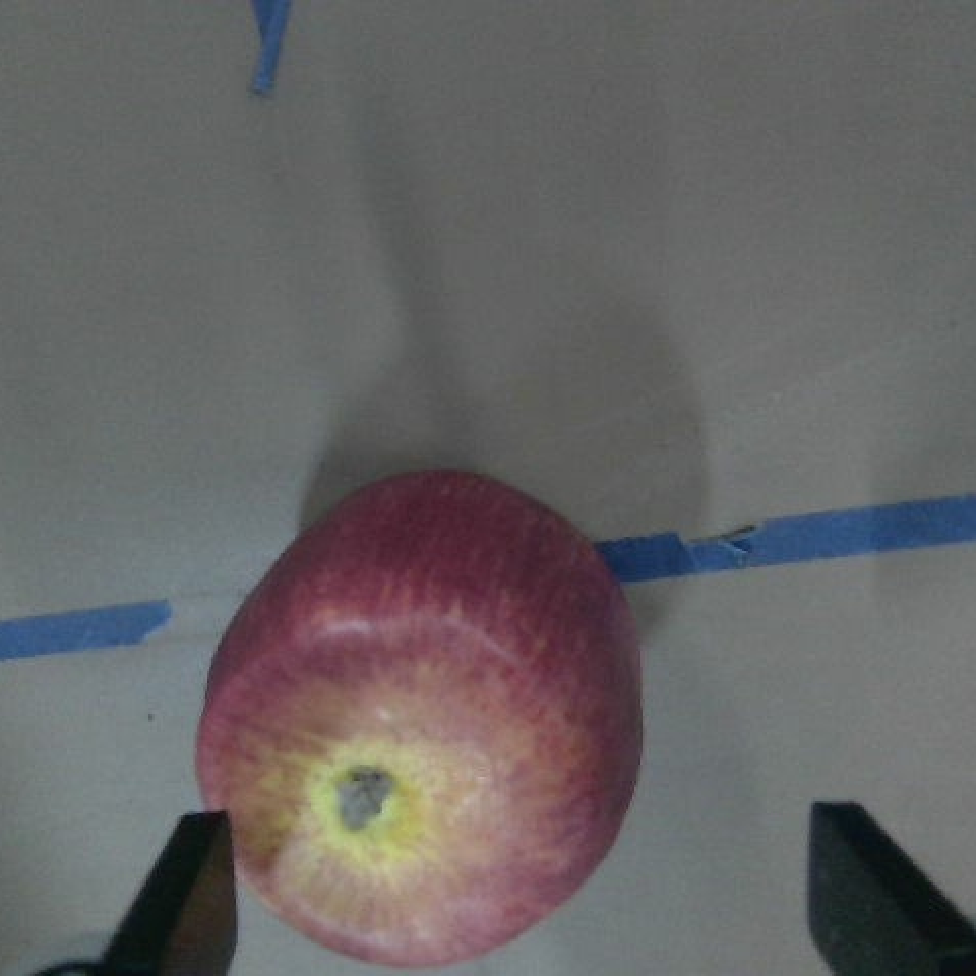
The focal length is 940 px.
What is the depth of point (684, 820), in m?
0.207
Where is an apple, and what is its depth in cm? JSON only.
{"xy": [423, 714], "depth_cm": 13.3}
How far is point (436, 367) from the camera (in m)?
0.176
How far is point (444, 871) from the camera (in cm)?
13.9
